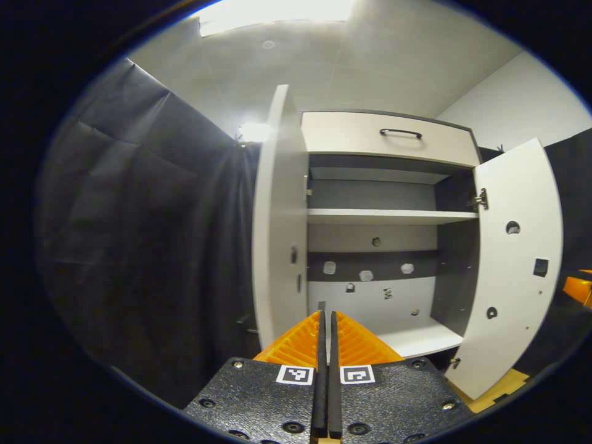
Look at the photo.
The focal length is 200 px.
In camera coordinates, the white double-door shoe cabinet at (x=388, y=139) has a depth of 384 millimeters.
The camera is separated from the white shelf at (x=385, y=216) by 371 millimeters.
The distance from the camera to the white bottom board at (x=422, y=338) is 399 millimeters.
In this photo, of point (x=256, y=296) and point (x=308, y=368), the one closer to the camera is point (x=308, y=368).
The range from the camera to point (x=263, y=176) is 158 millimeters.
